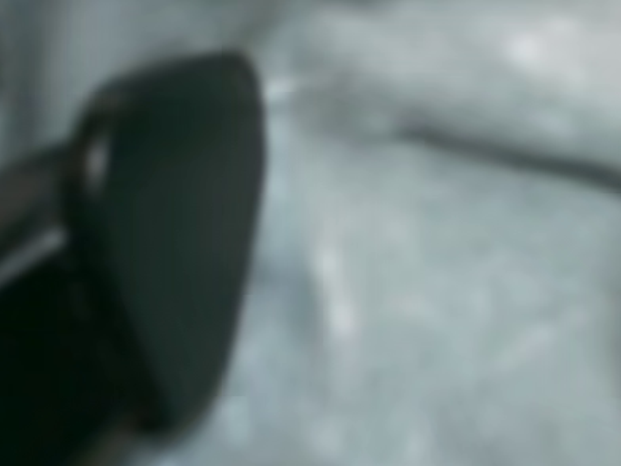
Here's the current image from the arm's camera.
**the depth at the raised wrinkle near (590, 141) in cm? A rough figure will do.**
About 11cm.

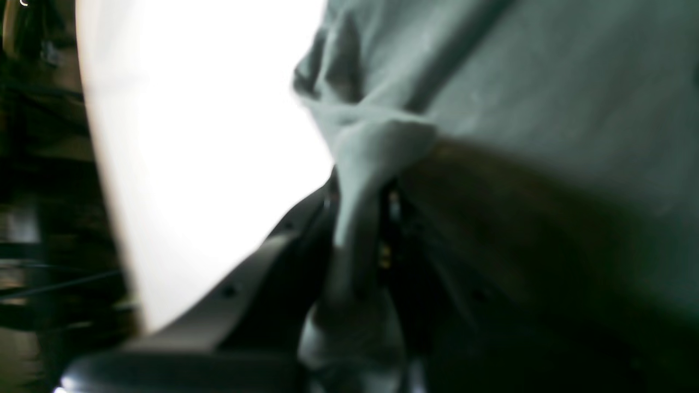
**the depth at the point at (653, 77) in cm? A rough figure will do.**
About 10cm.

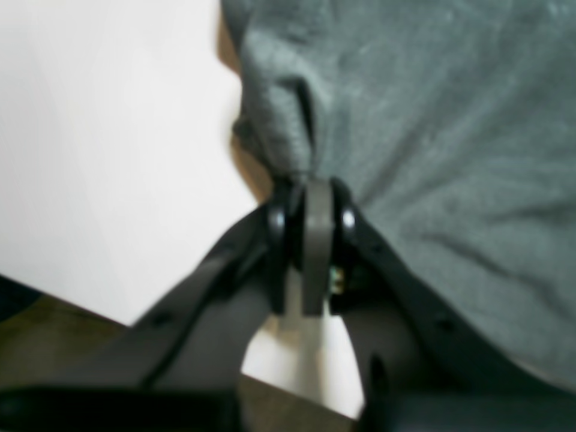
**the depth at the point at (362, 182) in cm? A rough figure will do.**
About 13cm.

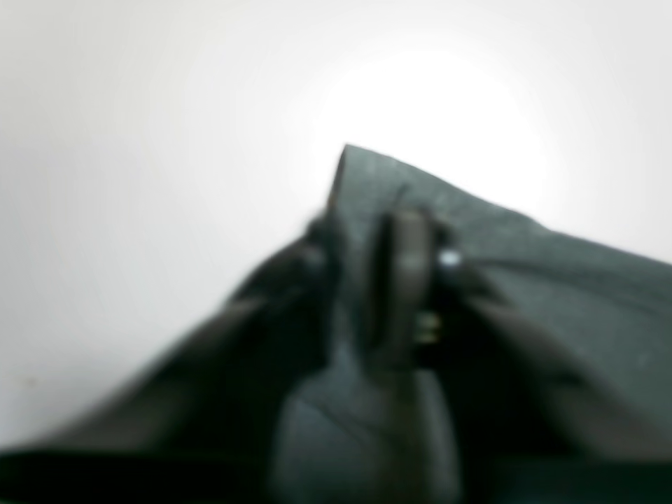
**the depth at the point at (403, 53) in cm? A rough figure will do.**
About 12cm.

